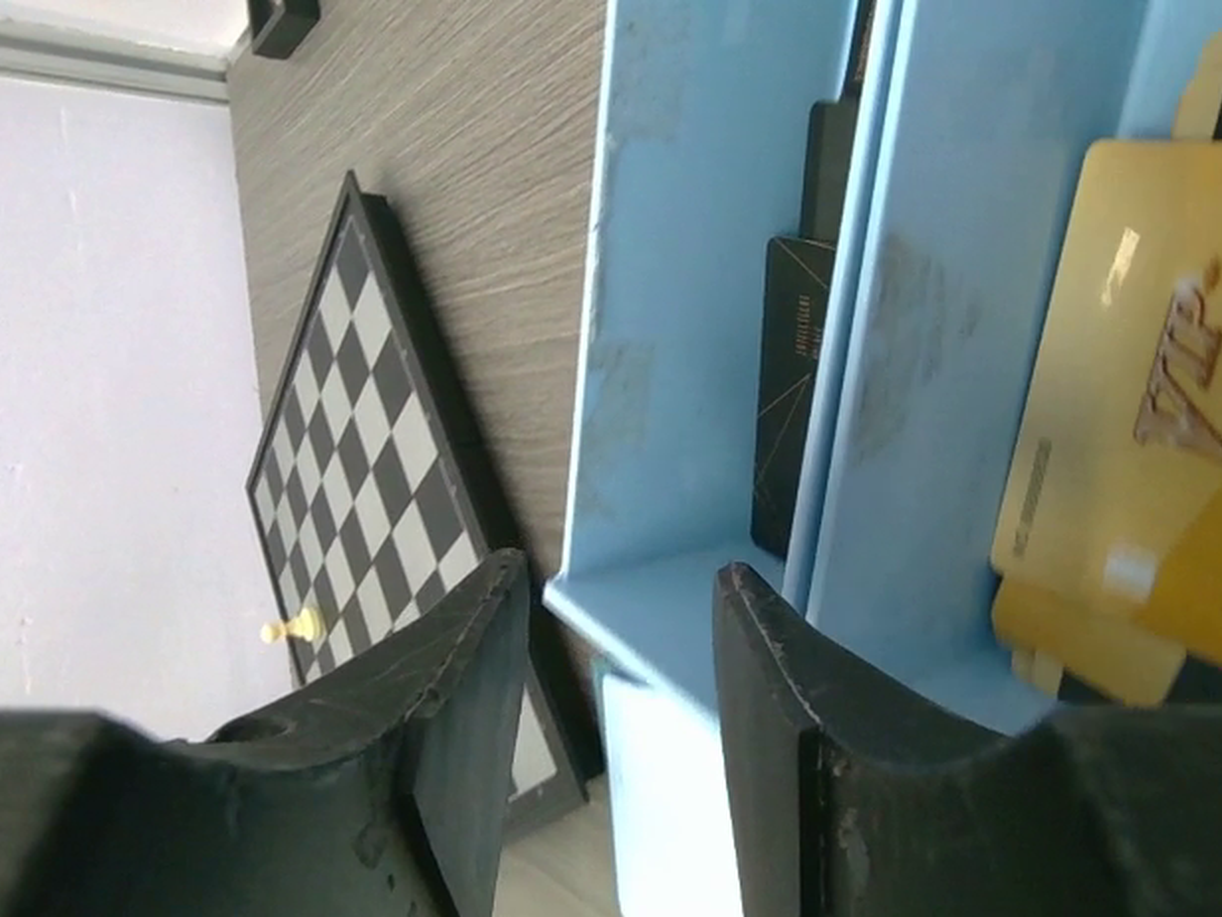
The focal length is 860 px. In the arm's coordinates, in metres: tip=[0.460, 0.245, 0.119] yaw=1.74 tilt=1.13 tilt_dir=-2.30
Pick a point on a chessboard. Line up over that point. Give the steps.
Chessboard: pixel (381, 515)
Spot straight below the gripper: (907, 532)
Error right in the image ~ -0.303 m
Error up in the image ~ -0.030 m
Image right, in the arm's axes = (cos(yaw), sin(yaw)) = (cos(1.74), sin(1.74)) = (-0.168, 0.986)
Image up, in the arm's axes = (-sin(yaw), cos(yaw)) = (-0.986, -0.168)
Move = error right * image right + error up * image up = -0.303 * (-0.168, 0.986) + (-0.030) * (-0.986, -0.168) = (0.080, -0.294) m
Target = tip + move = (0.460, 0.245) + (0.080, -0.294) = (0.540, -0.049) m
Length of the move = sqrt(0.080**2 + (-0.294)**2) = 0.305 m
Lined up before moving (within 0.02 m)? 0.305 >= 0.02, so no
